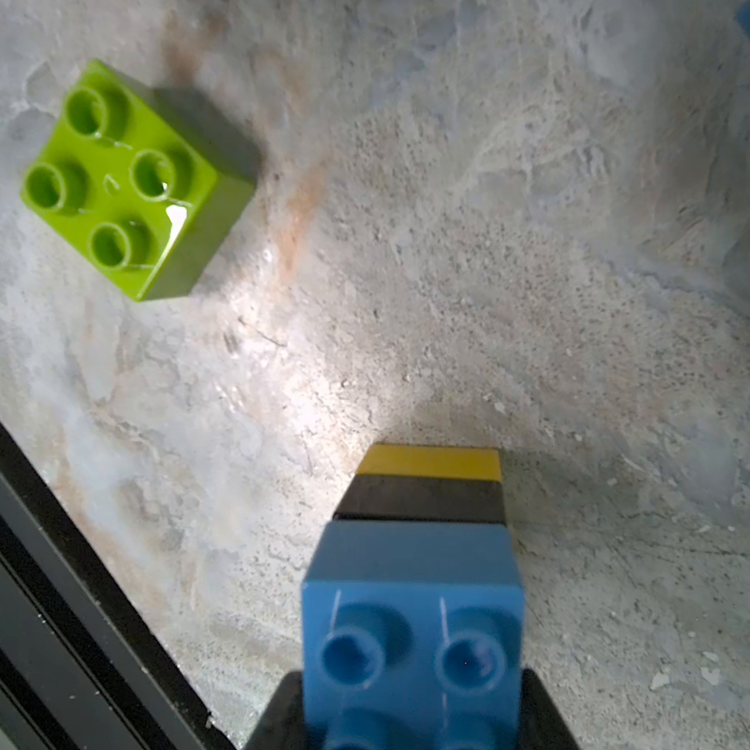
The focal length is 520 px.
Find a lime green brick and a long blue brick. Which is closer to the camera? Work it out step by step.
Lime green brick: pixel (135, 187), depth ≈ 9.8 cm
Long blue brick: pixel (411, 591), depth ≈ 7.7 cm
Comparison: 7.7 < 9.8
Closer: long blue brick
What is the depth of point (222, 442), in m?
0.131
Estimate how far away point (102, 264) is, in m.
0.100
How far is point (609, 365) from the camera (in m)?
0.117
